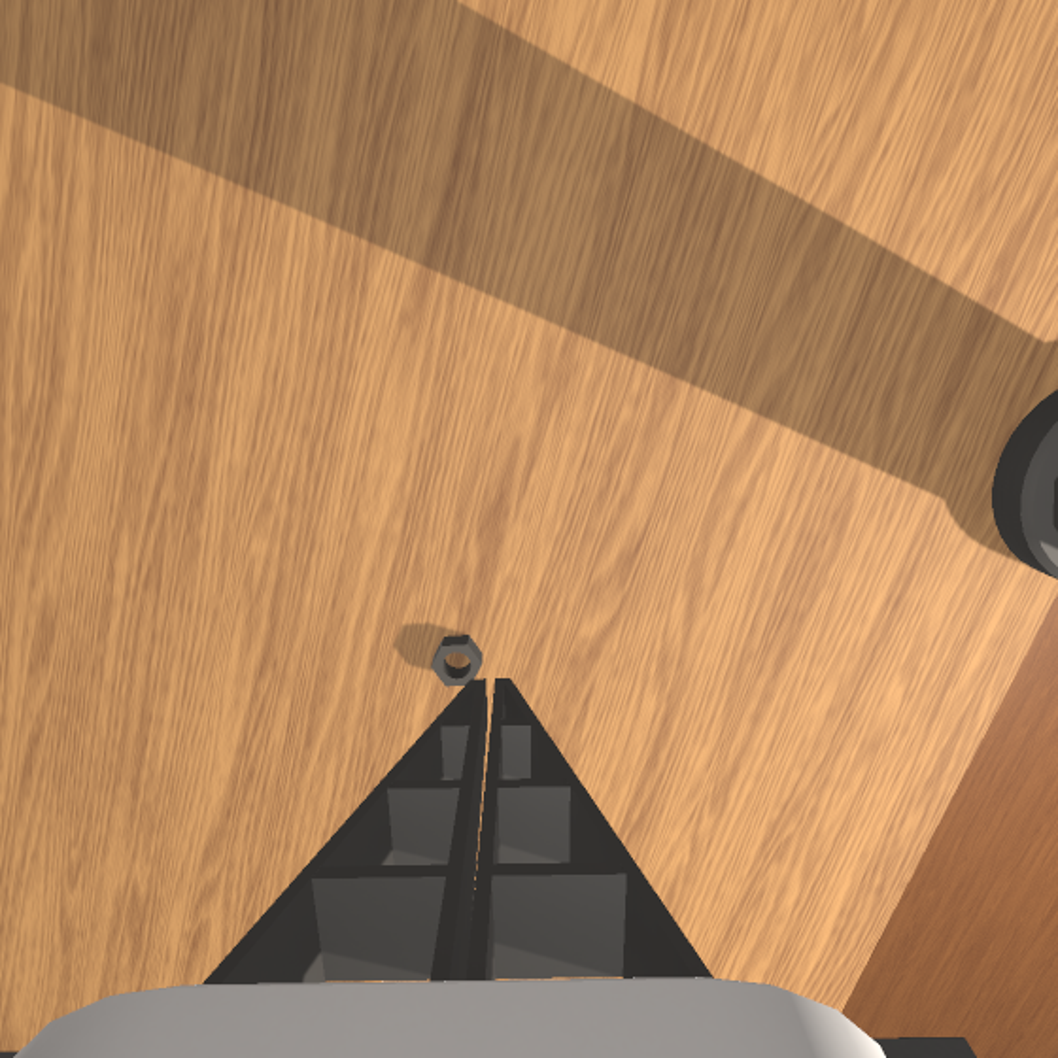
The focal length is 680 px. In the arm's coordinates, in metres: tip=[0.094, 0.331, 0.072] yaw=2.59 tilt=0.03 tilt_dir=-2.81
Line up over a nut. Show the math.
Nut: pixel (458, 673)
Spot straight below the gripper: (498, 561)
Gap right in the image ≈ -0.019 m
Gap up in the image ≈ -0.049 m
Image right, in the arm's axes = (cos(yaw), sin(yaw)) = (cos(2.59), sin(2.59)) = (-0.852, 0.524)
Image up, in the arm's axes = (-sin(yaw), cos(yaw)) = (-0.524, -0.852)
Move = gap right × image right + gap up × image up = -0.019 × (-0.852, 0.524) + (-0.049) × (-0.524, -0.852) = (0.042, 0.032) m
New position = tip + move = (0.094, 0.331) + (0.042, 0.032) = (0.136, 0.363) m
Length of the move = √(0.042² + 0.032²) = 0.053 m
Lined up already (within 0.02 m)? 0.053 ≥ 0.02, so no
